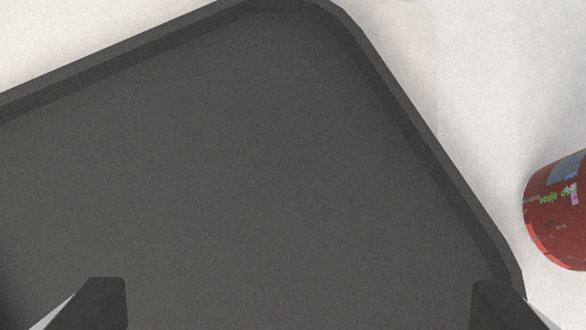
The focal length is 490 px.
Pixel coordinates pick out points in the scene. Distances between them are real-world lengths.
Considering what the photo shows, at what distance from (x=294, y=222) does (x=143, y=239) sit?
0.063 m

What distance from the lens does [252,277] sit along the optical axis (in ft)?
0.670

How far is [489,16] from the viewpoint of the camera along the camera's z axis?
267mm

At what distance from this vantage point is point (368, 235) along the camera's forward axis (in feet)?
0.712

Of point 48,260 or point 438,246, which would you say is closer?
point 48,260

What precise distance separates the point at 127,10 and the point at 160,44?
1.21 inches

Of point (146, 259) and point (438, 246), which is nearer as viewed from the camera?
point (146, 259)

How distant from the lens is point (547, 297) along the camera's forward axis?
8.93 inches

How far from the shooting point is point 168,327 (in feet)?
0.636

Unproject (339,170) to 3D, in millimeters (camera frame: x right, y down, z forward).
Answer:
(21, 2, 223)

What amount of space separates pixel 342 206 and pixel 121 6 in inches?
5.51

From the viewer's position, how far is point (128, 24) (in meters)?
0.231

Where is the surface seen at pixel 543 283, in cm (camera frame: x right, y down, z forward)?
(11.6, 5.5, 22.9)

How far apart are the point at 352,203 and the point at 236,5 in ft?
0.342

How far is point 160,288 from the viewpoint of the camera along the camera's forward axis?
0.198 m

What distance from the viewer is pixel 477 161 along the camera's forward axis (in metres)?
0.241

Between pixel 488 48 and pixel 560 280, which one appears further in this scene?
pixel 488 48
